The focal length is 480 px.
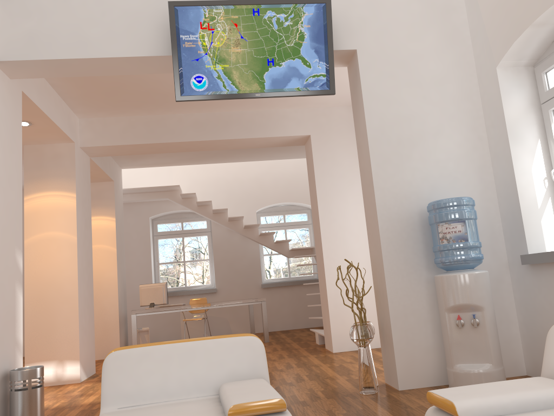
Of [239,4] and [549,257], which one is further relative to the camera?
[239,4]

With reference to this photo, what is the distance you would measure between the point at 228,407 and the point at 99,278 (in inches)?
260

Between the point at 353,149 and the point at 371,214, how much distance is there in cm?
269

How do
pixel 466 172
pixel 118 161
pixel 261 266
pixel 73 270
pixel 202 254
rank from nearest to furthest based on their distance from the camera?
pixel 466 172 < pixel 73 270 < pixel 118 161 < pixel 261 266 < pixel 202 254

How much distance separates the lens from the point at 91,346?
20.7ft

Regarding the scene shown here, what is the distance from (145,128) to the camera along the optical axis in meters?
6.56

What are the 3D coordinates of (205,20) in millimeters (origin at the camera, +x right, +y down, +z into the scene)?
(-604, -1576, 4045)

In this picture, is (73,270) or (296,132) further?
(296,132)

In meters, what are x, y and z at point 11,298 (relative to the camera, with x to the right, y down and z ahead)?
(-2.25, 0.77, 4.07)

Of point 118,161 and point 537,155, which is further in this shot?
point 118,161

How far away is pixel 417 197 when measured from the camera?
4212 mm

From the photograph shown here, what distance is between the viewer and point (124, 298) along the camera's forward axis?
28.1 feet

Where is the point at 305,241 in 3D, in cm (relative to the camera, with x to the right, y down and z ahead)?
(76, 89, 1266)

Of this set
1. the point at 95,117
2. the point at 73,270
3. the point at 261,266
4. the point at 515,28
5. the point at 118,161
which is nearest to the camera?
the point at 515,28

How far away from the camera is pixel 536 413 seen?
5.97ft

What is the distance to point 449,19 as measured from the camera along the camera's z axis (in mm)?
4550

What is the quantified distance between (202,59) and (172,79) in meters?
1.62

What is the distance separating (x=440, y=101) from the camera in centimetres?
439

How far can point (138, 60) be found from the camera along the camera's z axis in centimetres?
423

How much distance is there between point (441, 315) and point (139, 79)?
13.3 ft

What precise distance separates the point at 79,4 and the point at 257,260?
6938 mm

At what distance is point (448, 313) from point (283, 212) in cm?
733

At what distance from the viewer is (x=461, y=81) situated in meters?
4.45
